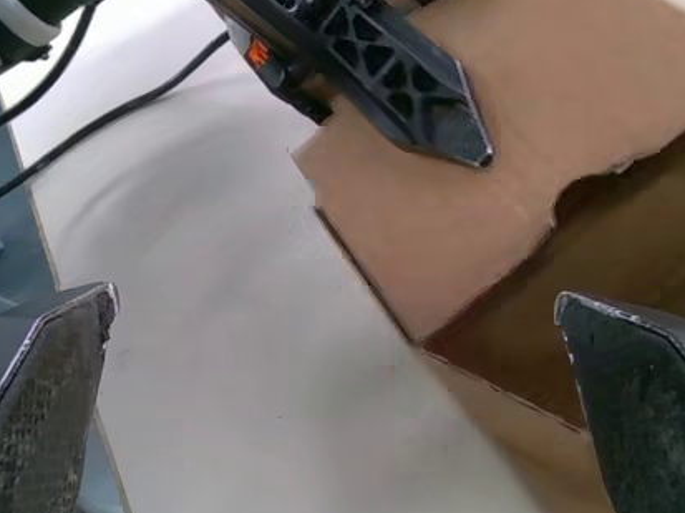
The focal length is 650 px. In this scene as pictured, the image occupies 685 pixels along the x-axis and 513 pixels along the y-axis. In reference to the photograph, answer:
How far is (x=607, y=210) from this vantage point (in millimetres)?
163

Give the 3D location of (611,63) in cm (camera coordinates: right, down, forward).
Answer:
(6.5, -4.7, 16.5)

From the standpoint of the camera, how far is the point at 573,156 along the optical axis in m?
0.157

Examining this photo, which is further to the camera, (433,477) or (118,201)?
(118,201)

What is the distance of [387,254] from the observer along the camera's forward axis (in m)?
0.166

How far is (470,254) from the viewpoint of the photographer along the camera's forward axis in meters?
0.157

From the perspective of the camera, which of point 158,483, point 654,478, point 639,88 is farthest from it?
point 158,483

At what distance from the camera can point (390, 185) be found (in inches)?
6.95

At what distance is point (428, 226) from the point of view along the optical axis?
16.5 centimetres

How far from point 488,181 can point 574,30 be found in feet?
0.157

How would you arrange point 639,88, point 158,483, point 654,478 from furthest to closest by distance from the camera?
point 158,483 > point 639,88 > point 654,478

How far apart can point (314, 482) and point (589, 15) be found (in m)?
0.160

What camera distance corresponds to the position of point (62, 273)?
0.309 meters

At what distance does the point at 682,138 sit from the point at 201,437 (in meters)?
0.179

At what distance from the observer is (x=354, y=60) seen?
0.188m

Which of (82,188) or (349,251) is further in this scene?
(82,188)

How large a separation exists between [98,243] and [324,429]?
160 millimetres

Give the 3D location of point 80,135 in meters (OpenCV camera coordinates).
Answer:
(-0.152, -0.070, 0.367)

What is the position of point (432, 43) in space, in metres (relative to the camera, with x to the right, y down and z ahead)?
(0.024, -0.057, 0.179)

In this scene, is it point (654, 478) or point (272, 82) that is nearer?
point (654, 478)

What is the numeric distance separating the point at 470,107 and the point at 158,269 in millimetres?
174

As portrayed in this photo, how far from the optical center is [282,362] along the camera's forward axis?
0.243 metres
